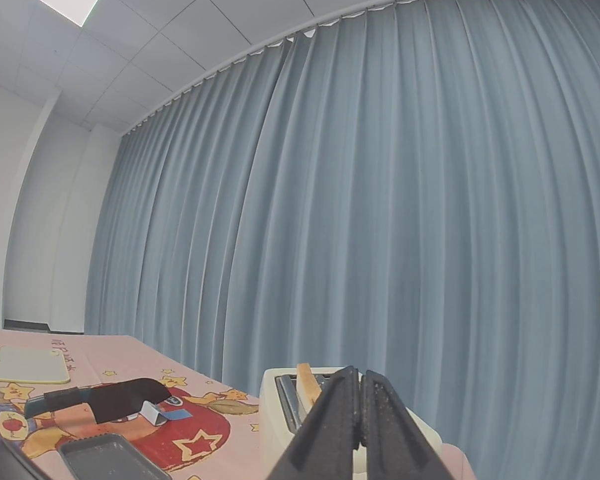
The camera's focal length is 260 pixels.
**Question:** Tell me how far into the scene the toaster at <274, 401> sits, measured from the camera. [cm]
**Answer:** 22.7

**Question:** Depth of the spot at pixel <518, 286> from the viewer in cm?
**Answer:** 66.6

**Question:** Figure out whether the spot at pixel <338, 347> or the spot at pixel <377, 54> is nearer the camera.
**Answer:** spot at pixel <338, 347>

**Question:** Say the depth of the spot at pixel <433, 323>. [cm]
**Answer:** 79.5

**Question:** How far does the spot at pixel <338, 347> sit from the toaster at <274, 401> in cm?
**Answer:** 81.0

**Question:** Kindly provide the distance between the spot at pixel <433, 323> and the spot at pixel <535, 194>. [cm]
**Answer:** 61.0

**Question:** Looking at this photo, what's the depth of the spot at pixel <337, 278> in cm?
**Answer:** 103.9

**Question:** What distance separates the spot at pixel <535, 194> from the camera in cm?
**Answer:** 67.2

